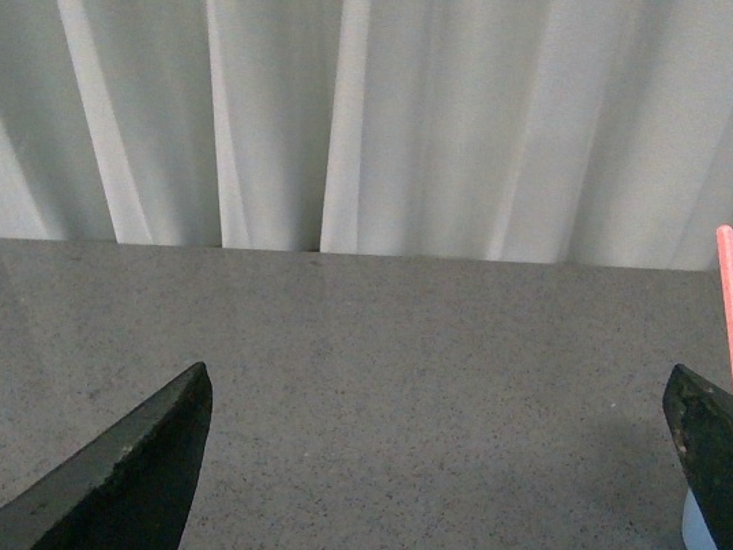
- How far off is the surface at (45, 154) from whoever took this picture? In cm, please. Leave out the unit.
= 63.6
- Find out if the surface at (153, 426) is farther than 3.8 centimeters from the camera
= yes
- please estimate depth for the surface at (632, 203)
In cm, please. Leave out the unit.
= 61.3
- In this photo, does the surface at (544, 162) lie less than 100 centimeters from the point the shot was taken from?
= yes
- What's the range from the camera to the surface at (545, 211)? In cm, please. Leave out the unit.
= 62.0
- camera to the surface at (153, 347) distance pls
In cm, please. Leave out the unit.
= 51.4
